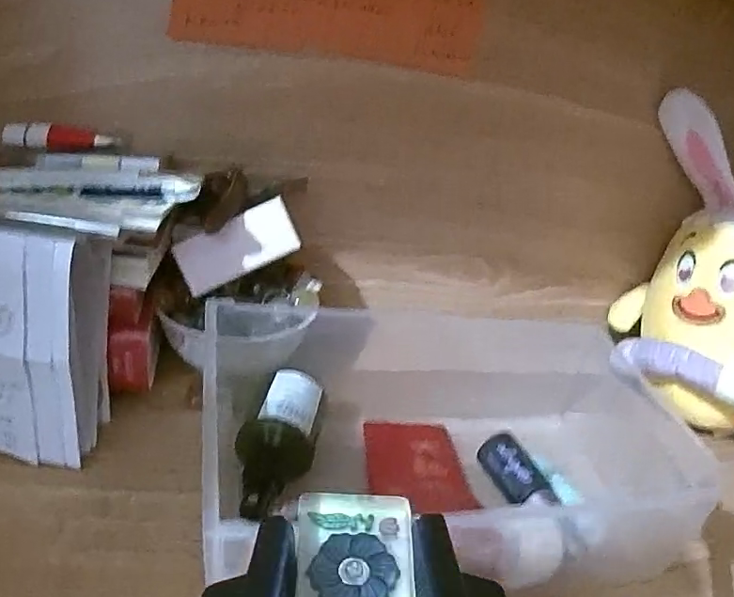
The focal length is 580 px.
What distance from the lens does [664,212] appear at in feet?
1.55

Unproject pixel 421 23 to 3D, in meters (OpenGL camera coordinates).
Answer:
(0.038, 0.193, -0.370)

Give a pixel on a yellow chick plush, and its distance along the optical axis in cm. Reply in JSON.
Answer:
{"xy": [723, 326], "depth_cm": 37.3}

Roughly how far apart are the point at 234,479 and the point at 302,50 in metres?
0.28

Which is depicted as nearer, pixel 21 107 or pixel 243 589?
pixel 243 589

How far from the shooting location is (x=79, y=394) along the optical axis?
267 mm

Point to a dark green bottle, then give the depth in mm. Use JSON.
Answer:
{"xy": [283, 430], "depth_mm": 278}

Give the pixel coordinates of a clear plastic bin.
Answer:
(685, 505)

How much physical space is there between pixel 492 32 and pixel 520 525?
1.086ft

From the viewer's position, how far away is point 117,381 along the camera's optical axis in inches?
12.77

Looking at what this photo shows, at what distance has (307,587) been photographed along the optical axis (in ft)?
0.35

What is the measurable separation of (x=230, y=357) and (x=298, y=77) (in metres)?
0.19

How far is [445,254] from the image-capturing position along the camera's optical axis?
45.4cm

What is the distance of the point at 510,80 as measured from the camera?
1.309ft

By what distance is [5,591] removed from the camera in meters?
0.20

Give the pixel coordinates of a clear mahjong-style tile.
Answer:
(353, 575)

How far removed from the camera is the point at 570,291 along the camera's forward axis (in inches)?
19.41

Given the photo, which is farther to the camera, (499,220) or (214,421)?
(499,220)

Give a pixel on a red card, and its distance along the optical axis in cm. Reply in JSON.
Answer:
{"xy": [419, 464], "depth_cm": 32.0}

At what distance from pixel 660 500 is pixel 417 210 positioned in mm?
275

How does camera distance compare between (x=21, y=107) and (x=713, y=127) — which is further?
(x=713, y=127)

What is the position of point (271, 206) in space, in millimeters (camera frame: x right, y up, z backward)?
(-57, 56, -341)

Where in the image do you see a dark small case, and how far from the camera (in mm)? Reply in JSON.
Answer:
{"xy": [513, 472], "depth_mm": 303}
